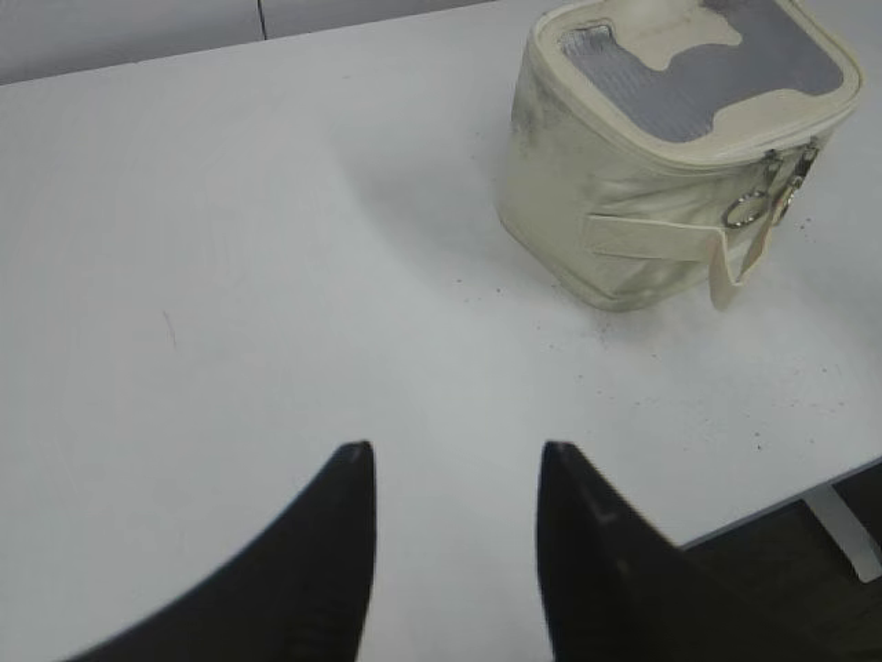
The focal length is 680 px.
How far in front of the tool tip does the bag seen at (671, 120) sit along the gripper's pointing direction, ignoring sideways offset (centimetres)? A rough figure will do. 28
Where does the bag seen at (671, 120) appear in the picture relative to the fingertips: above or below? above
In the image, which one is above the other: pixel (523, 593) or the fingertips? the fingertips
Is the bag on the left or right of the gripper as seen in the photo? right
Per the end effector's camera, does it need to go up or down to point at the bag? up
